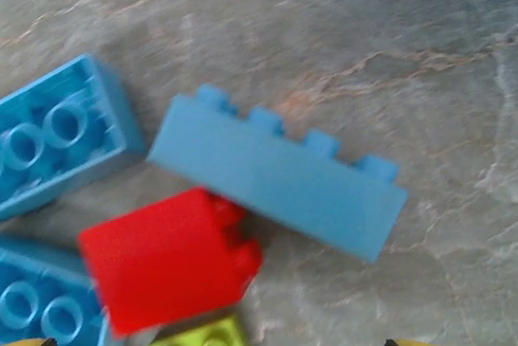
### In top-left-origin pixel coordinates, is the y of the red lego brick at x=169, y=261 minus the y of the blue brick at x=344, y=205 negative or positive?
positive

### If the photo is cropped starting at the lower edge, would the blue brick at x=344, y=205 be removed before the red lego brick at x=169, y=261?
no

### If I'm facing the camera, should I look to my left or right of the blue brick at x=344, y=205 to find the red lego brick at x=169, y=261?
right

### Would a gripper nudging the blue brick at x=344, y=205 straight to the image's closest side edge push it left or right?
right

